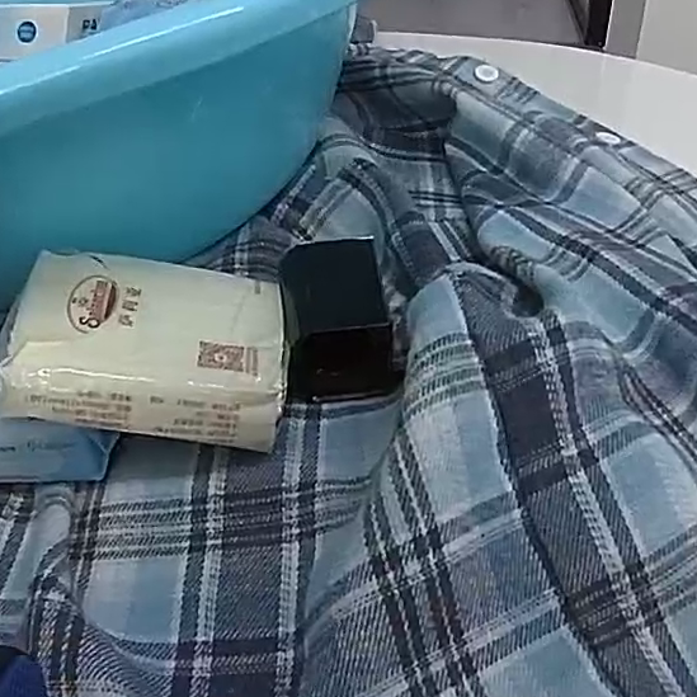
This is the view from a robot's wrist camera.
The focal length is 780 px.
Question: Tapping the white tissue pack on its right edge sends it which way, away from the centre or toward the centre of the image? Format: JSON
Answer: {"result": "away from the centre"}

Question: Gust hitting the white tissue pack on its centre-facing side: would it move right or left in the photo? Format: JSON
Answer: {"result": "left"}

